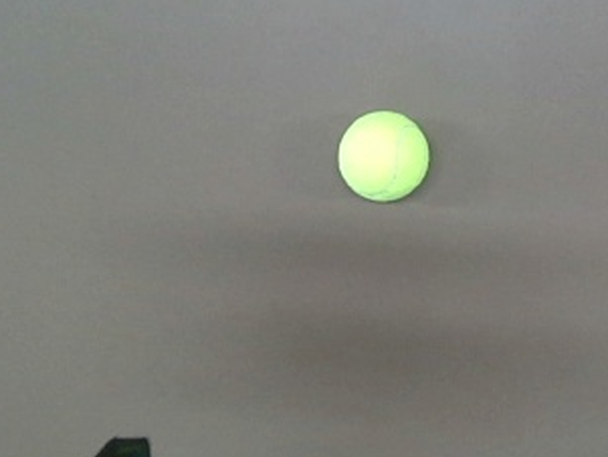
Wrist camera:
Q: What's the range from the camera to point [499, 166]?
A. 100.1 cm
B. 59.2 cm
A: B.
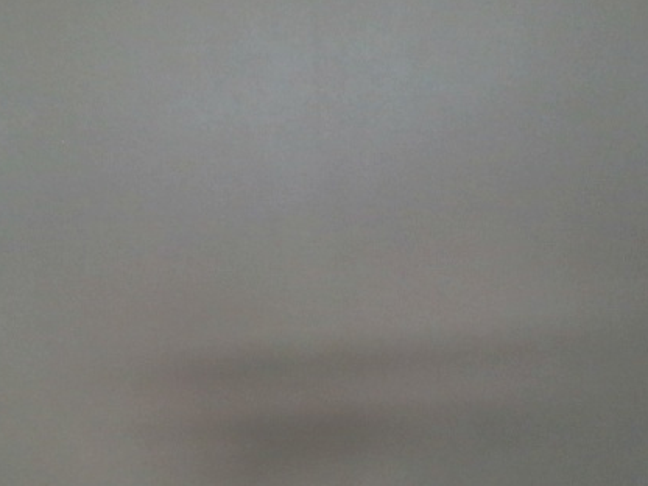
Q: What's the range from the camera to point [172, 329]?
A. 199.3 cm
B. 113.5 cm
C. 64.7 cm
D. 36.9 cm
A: C.
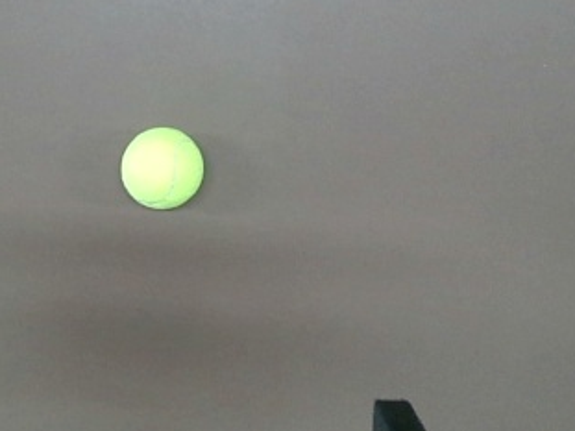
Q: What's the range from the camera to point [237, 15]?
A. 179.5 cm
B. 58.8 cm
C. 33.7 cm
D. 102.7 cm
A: B.
